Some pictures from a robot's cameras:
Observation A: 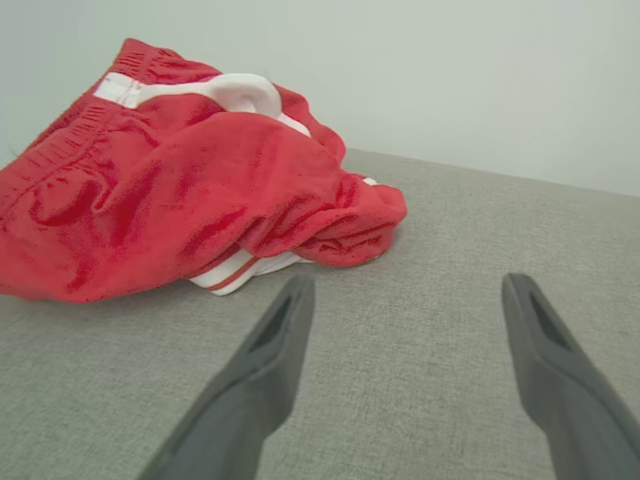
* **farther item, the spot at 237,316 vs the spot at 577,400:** spot at 237,316
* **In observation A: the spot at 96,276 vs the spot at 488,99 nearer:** spot at 96,276
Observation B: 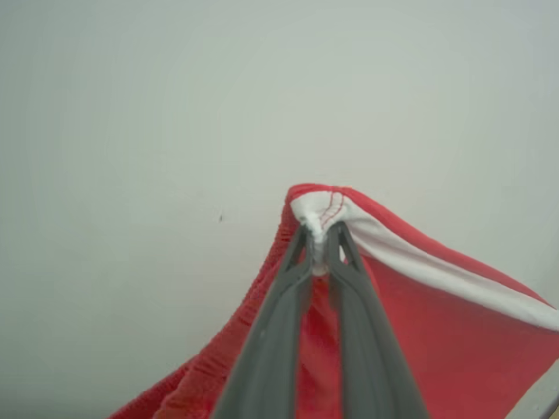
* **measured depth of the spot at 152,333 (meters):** 0.389
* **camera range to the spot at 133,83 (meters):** 0.315
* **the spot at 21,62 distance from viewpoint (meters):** 0.286
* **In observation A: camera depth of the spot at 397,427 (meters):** 0.200
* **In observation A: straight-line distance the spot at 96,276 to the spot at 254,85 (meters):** 0.139
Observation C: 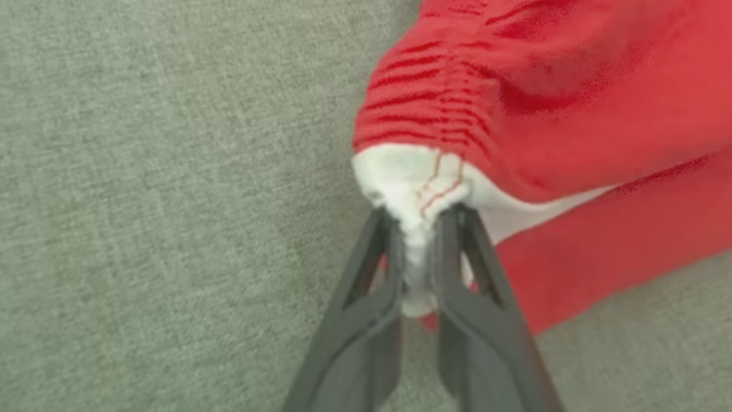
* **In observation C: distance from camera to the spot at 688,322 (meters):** 0.153
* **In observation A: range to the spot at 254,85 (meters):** 0.294
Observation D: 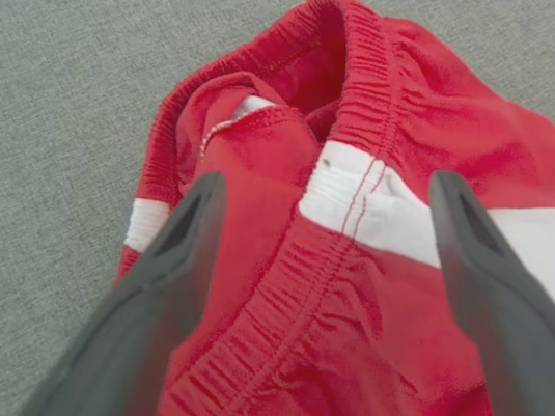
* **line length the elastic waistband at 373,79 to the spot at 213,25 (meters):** 0.123
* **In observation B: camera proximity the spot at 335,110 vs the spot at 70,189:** spot at 70,189
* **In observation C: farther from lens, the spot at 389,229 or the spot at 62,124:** spot at 62,124
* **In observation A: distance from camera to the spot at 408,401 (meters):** 0.210
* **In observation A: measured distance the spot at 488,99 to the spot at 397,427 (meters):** 0.504
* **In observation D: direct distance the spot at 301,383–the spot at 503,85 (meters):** 0.188
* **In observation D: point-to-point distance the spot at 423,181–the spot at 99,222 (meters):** 0.129
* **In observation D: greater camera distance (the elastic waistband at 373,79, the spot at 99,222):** spot at 99,222
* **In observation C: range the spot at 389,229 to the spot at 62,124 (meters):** 0.092
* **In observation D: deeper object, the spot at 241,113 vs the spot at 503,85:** spot at 503,85
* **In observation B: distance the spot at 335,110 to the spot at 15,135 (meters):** 0.350
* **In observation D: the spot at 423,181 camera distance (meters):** 0.142
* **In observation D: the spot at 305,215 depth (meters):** 0.135
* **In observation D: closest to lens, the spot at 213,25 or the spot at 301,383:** spot at 301,383
